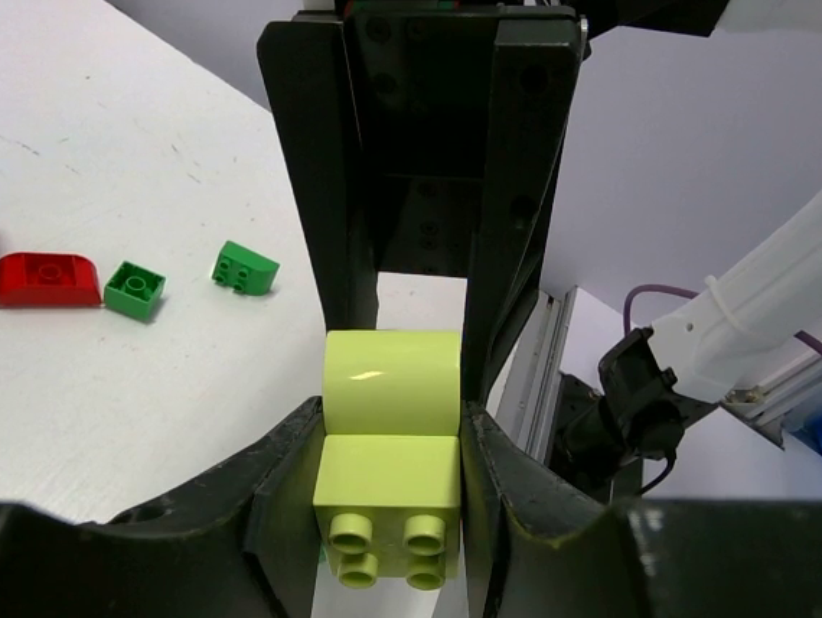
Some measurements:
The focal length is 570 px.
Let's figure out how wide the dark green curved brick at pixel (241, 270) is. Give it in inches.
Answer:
Around 1.9 in, I'd say.
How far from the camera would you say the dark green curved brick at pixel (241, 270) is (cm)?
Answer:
Roughly 46.8 cm.
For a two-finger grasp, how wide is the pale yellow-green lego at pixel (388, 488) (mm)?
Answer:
30 mm
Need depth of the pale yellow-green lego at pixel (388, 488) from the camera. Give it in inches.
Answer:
4.7 in or so.
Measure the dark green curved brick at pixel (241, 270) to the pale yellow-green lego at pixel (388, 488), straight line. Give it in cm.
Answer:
I'd say 38.5 cm.
